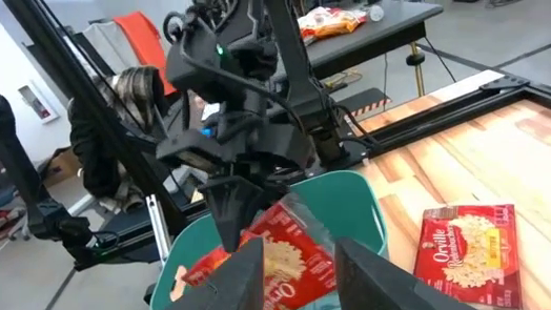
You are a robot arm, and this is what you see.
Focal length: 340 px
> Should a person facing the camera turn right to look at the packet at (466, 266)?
No.
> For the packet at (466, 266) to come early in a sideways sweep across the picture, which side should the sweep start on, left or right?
Right.
